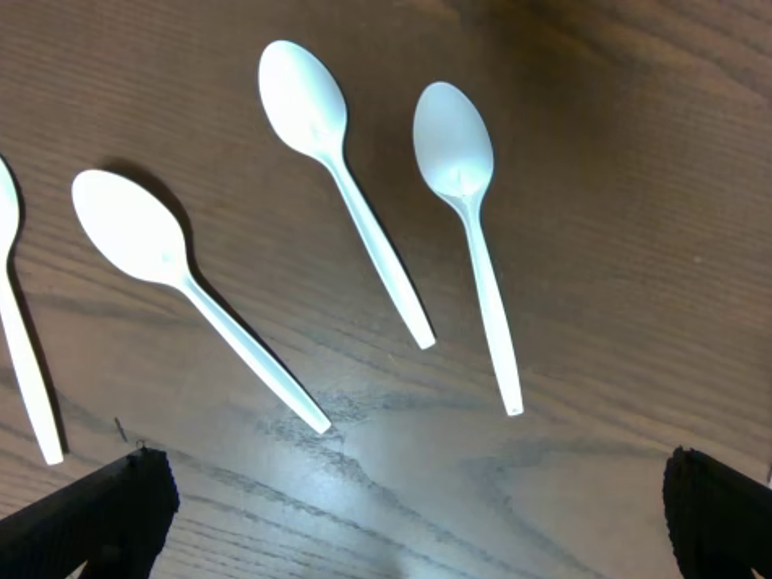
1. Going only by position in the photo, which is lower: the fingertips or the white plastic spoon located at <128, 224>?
In the photo, the fingertips appear lower than the white plastic spoon located at <128, 224>.
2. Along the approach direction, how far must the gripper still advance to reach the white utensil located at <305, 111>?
Still 19.8 centimetres.
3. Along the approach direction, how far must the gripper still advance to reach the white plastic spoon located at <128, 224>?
Still 17.3 centimetres.
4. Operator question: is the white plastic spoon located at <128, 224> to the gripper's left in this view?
Yes.
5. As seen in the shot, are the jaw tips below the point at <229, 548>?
No.
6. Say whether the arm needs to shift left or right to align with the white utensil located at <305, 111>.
Left!
